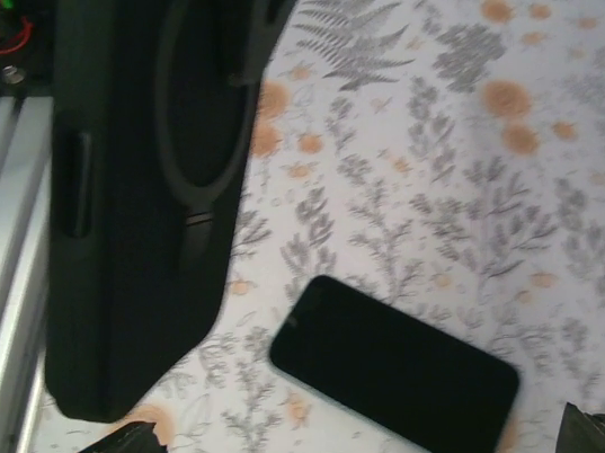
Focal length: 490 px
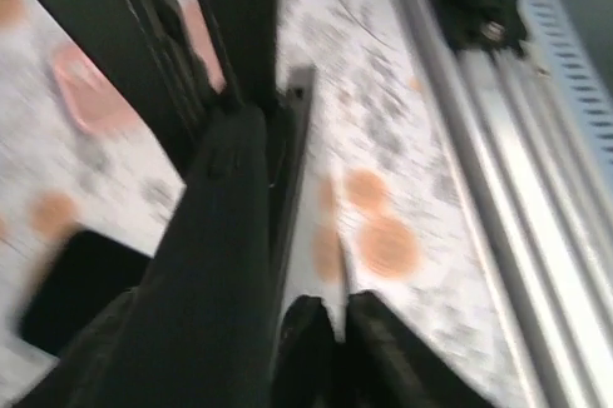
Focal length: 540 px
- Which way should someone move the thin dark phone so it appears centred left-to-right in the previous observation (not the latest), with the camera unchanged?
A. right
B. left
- B
